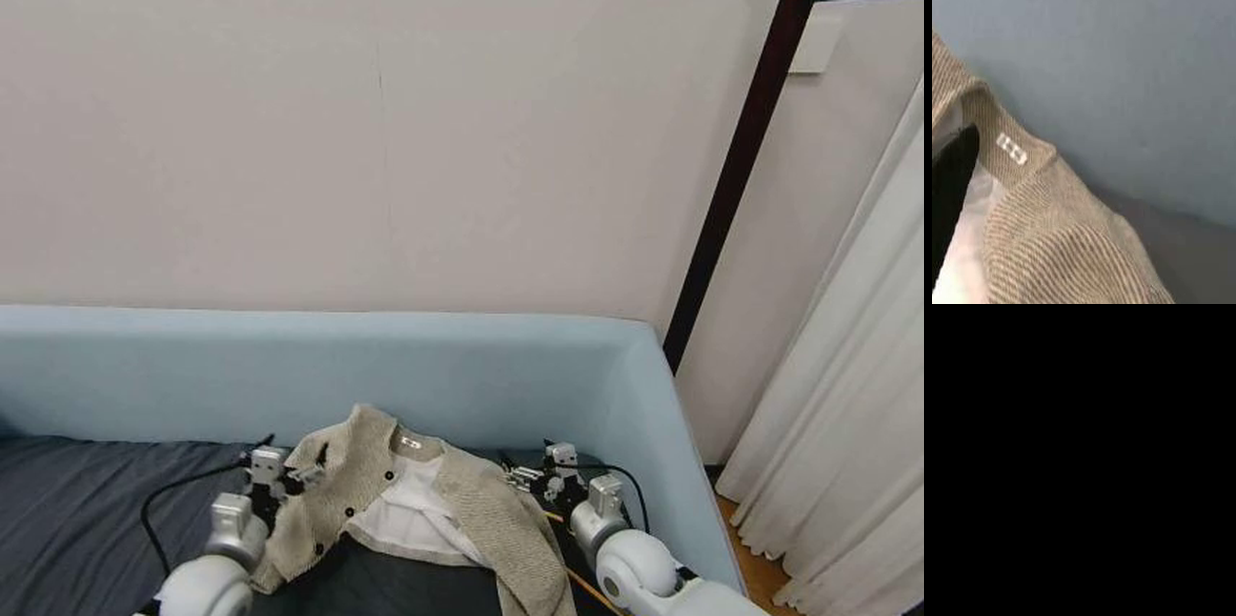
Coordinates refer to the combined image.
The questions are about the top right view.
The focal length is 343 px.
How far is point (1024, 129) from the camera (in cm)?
52.3
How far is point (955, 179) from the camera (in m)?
0.108
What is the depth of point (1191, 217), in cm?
48.8
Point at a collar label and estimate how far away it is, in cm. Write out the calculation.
Pixel: (1012, 150)
Edges: (998, 137), (1026, 162)
Size in pixels = √((1026 - 998)² + (162 - 137)²) = 38 px
Actual size ≈ 5.4 cm
Depth = focal length · actual size / size in pixels = 343 · 5.4 / 38 = 48.7 cm
